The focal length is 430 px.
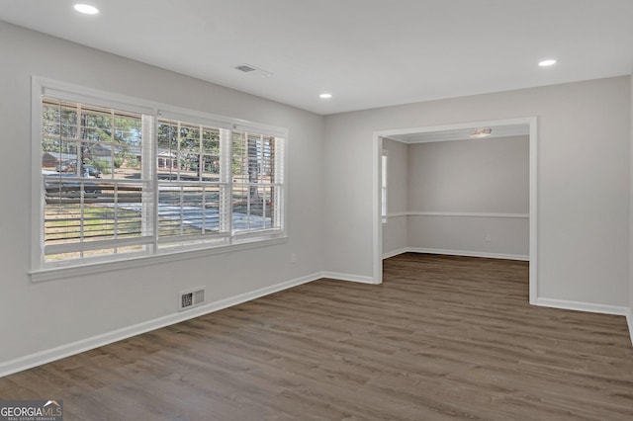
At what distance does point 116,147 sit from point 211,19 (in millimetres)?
1498

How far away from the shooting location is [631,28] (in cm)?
317

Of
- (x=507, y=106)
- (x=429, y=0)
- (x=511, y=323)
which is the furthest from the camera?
(x=507, y=106)

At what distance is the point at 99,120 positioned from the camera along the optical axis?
3652mm

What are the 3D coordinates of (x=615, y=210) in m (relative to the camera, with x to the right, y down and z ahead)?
(3.16, -0.01, 4.51)

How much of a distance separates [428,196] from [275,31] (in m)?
6.91

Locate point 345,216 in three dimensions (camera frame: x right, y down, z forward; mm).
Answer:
(437, 96, 6383)

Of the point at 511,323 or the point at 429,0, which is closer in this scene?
the point at 429,0

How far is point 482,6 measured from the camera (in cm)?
282

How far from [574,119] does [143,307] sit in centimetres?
491

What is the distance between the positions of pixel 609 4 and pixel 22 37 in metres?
4.10

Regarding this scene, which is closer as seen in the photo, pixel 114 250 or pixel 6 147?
pixel 6 147

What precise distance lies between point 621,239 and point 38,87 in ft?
18.3

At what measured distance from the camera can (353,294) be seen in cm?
549

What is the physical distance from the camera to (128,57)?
12.6ft

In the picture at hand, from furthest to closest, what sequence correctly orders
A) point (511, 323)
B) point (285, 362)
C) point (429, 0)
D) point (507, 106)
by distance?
point (507, 106) > point (511, 323) > point (285, 362) > point (429, 0)

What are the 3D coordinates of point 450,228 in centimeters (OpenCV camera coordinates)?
(290, 40, 924)

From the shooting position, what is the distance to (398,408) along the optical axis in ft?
8.40

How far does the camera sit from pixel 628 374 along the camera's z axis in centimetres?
303

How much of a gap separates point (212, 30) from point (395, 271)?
515 centimetres

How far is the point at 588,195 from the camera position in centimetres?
463

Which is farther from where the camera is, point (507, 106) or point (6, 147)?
point (507, 106)

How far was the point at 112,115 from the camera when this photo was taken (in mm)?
3754
